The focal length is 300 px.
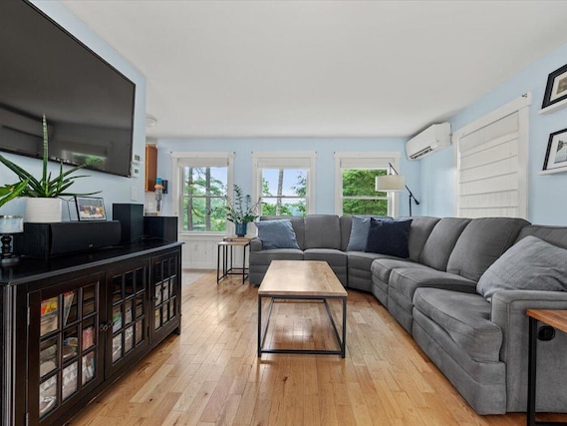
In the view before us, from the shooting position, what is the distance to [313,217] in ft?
15.6

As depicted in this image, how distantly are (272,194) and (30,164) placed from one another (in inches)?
151

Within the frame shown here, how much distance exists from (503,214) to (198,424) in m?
3.18

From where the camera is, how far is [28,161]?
1706 millimetres

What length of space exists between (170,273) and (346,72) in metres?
2.39

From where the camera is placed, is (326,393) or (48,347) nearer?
(48,347)

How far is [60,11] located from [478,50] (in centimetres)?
307

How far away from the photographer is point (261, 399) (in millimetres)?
1606

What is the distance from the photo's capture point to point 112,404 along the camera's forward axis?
157cm

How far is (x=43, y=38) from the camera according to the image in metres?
1.74

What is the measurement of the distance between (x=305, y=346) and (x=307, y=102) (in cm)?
270

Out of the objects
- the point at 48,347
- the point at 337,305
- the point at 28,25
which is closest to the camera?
the point at 48,347

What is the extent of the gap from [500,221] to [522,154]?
795 millimetres

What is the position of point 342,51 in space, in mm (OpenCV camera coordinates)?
(492, -1347, 2468)

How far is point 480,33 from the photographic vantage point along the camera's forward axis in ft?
7.13

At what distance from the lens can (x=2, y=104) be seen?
1.49m

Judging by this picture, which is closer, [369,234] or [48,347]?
[48,347]

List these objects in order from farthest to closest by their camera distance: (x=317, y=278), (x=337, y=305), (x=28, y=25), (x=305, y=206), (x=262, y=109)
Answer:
1. (x=305, y=206)
2. (x=262, y=109)
3. (x=337, y=305)
4. (x=317, y=278)
5. (x=28, y=25)

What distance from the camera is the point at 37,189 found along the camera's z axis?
1557 millimetres

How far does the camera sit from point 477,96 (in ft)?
10.9

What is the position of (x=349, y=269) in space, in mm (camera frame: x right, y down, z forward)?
(876, 752, 3924)

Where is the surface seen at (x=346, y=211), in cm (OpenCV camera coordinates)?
(112, -4, 527)

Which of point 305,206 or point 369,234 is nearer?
point 369,234
